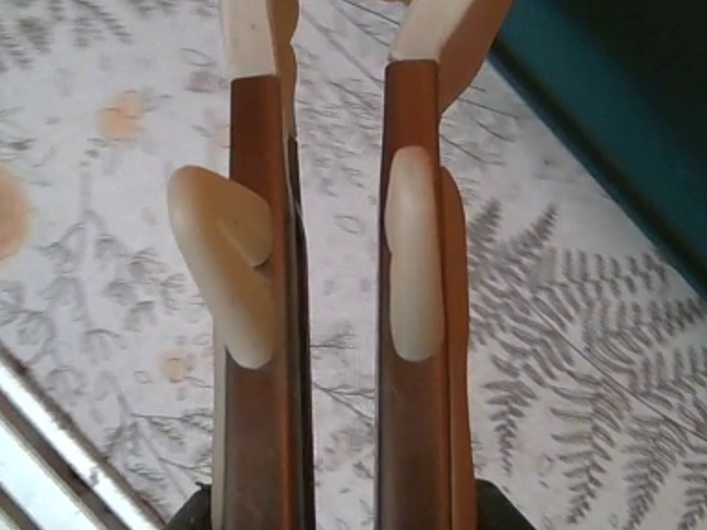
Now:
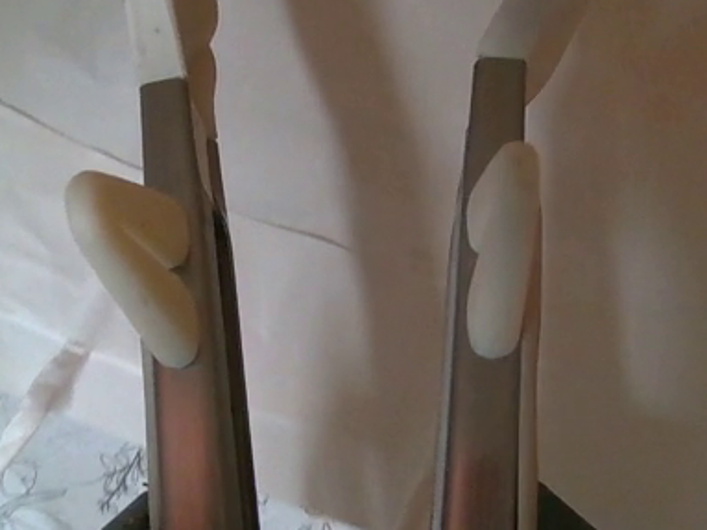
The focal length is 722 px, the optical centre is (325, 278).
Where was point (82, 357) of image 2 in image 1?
out of view
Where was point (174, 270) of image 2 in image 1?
moved
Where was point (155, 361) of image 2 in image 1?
moved
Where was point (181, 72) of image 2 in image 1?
moved
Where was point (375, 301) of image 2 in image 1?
out of view
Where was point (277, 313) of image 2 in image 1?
out of view
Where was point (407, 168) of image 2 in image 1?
out of view
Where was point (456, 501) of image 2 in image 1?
on the gripper
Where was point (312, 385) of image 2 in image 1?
out of view
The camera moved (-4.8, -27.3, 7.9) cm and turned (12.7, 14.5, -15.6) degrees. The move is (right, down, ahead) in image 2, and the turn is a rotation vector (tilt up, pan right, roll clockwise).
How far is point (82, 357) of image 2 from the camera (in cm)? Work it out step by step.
Same point in image 1: out of view, so can't triangulate
Depth by eye ≈ 18.2 cm
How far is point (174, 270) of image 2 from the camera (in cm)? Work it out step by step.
Same point in image 1: it moved, so can't triangulate
Depth by eye ≈ 8.4 cm
